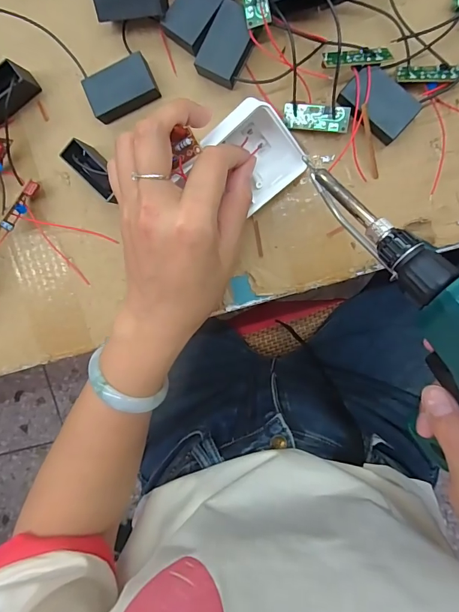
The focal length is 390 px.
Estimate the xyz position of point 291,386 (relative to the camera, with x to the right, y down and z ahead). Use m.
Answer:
(0.067, 0.085, 0.430)

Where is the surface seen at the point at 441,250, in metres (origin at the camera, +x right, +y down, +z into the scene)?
(0.151, -0.040, 0.274)

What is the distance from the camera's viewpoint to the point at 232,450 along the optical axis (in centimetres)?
37.3

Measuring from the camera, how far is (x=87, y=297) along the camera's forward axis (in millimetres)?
306

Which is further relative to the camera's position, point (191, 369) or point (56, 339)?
point (191, 369)

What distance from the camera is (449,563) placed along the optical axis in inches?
9.44

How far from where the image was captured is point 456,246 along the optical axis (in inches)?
10.71

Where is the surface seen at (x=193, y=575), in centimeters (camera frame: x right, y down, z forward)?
(-1.9, 14.1, 21.9)

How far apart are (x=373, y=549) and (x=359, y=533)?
0.55 inches

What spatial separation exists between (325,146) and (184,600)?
284 mm

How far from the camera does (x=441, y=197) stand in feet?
0.88

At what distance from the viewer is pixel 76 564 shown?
0.898 feet

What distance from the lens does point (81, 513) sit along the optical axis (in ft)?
0.97

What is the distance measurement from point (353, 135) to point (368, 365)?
295 mm

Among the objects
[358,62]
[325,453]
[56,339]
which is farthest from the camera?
[325,453]

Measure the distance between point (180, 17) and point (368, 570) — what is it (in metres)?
0.36

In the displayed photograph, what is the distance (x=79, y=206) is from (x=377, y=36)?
248 millimetres

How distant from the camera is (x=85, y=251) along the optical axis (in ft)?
0.98

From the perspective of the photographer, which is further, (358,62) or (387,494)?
(387,494)

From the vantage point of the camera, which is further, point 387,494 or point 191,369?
point 191,369

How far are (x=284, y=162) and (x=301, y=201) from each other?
0.03m

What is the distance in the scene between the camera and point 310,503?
295mm

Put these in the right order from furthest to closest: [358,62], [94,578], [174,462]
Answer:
[174,462]
[94,578]
[358,62]
